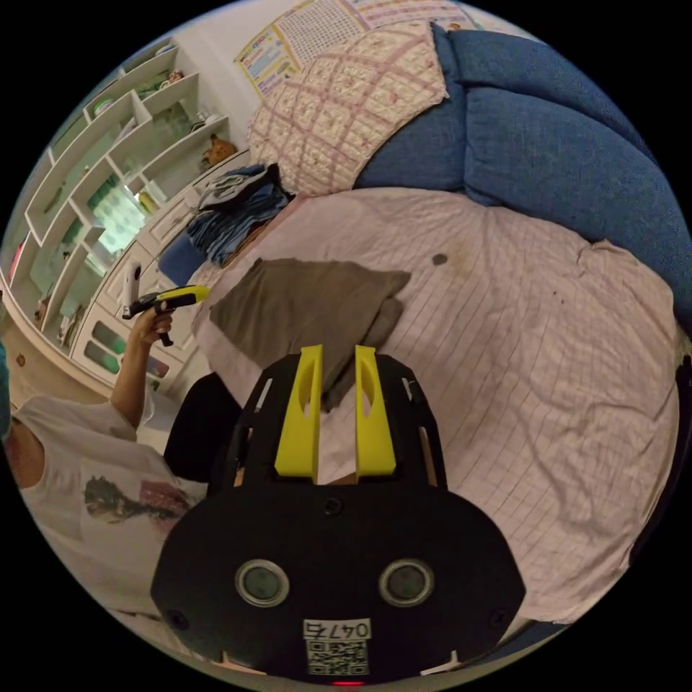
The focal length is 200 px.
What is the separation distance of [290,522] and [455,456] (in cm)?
18.8

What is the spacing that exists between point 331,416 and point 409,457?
18.0 cm

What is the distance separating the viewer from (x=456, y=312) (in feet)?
0.782

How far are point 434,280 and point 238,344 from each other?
14.44 inches

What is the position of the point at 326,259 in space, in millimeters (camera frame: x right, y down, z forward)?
(-46, -187, 392)

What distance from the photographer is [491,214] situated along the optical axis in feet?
0.984

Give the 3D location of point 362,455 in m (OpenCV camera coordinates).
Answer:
(0.005, 0.035, 0.064)

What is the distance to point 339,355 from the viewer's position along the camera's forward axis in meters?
0.264

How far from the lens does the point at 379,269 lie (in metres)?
0.323

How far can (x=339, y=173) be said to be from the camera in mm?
472

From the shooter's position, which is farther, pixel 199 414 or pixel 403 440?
pixel 199 414

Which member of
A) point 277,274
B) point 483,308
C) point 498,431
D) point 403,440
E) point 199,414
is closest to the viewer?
point 403,440

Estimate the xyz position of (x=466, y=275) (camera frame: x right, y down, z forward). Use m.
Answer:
(0.172, -0.111, 0.259)

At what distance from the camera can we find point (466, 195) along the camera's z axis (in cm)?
35.6

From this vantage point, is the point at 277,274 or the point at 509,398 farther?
the point at 277,274

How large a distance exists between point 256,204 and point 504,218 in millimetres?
792

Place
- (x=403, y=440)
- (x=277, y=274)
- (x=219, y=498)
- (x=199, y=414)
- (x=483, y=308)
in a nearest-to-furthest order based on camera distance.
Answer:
1. (x=219, y=498)
2. (x=403, y=440)
3. (x=483, y=308)
4. (x=199, y=414)
5. (x=277, y=274)

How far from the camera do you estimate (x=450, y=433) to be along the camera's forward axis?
182 millimetres

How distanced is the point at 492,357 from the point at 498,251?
199 millimetres

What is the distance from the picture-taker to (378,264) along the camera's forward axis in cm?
33.0

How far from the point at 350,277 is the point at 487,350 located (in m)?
0.236

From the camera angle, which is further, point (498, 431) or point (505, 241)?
point (505, 241)

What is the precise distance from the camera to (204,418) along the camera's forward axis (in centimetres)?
32.6
